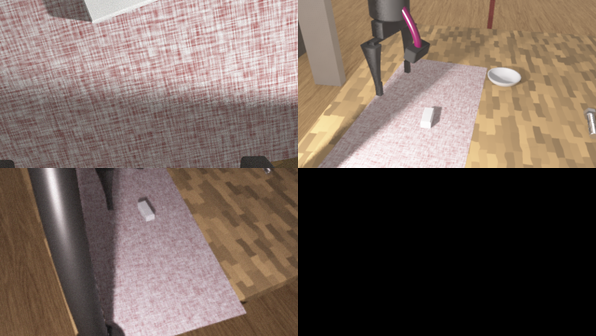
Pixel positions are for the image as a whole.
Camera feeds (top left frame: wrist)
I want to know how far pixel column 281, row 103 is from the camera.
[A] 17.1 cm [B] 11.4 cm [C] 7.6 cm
[A] 17.1 cm
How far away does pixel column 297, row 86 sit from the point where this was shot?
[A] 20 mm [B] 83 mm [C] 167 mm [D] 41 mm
[C] 167 mm
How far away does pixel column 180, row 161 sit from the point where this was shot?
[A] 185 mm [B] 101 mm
[A] 185 mm
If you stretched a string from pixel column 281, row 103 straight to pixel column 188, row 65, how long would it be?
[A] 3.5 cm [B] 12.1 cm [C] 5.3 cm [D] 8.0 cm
[D] 8.0 cm
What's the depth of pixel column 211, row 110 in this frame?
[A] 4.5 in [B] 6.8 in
[B] 6.8 in
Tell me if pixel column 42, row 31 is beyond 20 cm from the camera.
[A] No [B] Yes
[A] No
